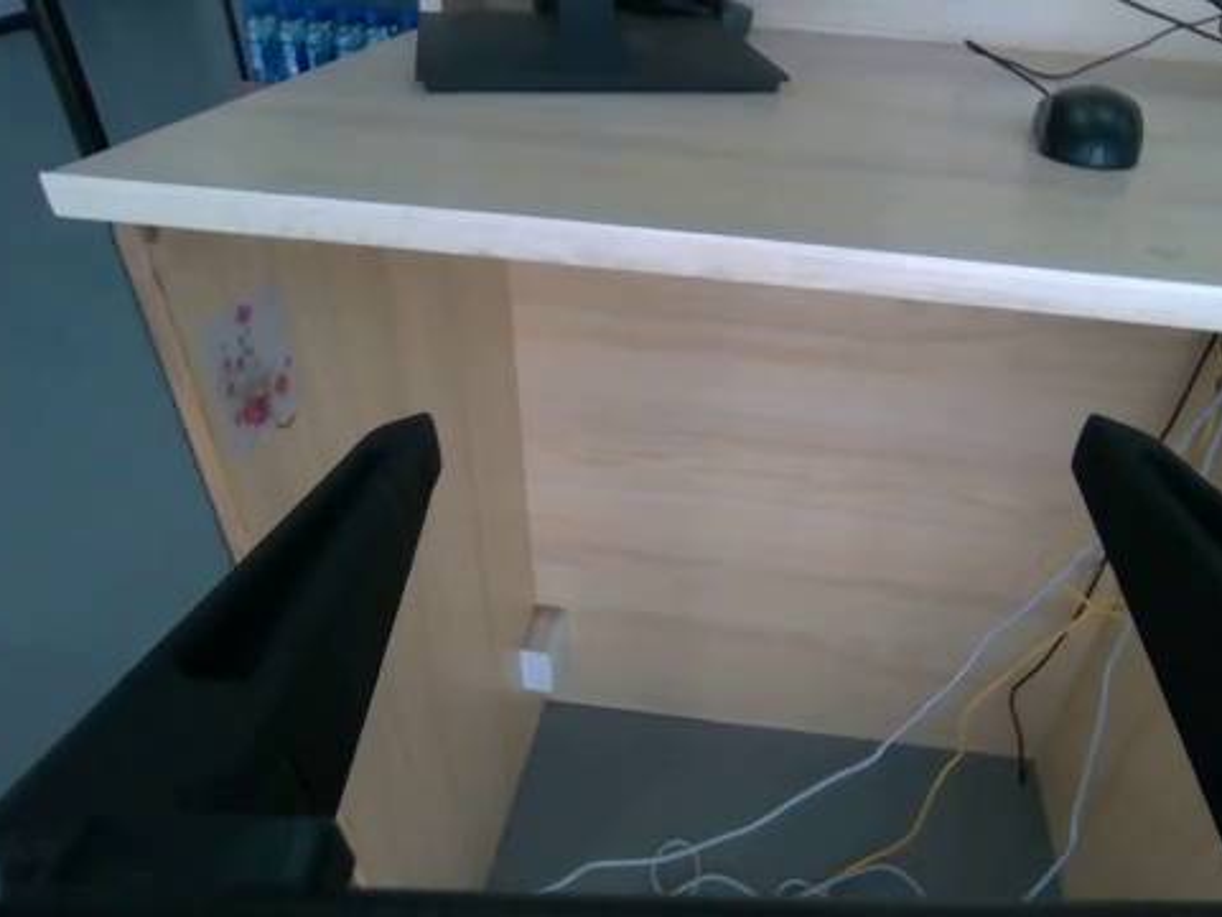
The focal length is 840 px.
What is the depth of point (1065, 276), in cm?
32.0
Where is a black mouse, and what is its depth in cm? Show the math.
Pixel: (1090, 115)
Edge pixels: (1034, 118), (1142, 134)
Apparent span = √((1142 − 1034)² + (134 − 118)²) = 109 px
Real span ≈ 5.4 cm
Depth = focal length × real span ÷ apparent span = 840 × 5.4 ÷ 109 = 41.6 cm
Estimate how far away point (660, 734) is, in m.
1.167
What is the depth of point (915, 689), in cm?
112.2
